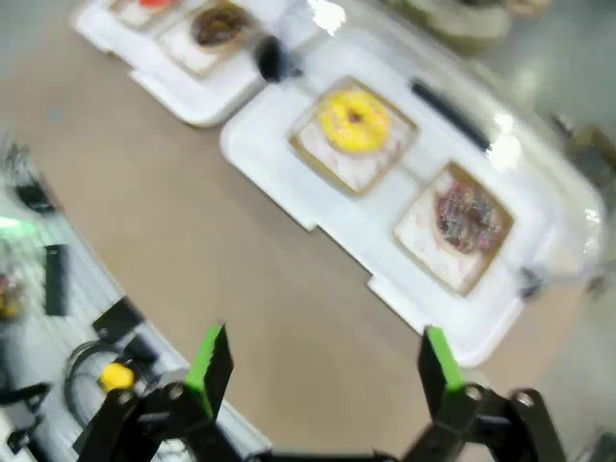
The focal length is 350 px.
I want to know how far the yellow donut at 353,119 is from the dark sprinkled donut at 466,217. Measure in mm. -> 200
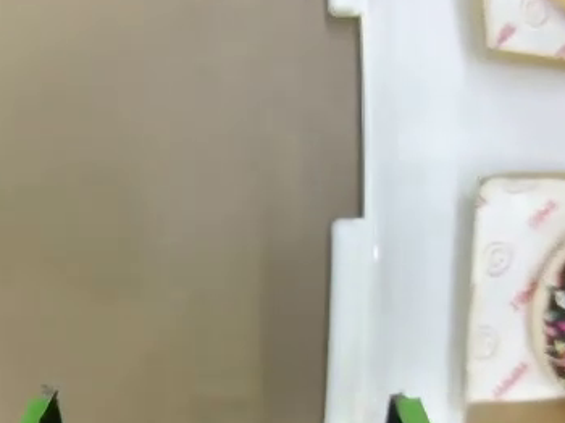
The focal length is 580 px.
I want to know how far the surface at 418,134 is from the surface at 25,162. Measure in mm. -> 208
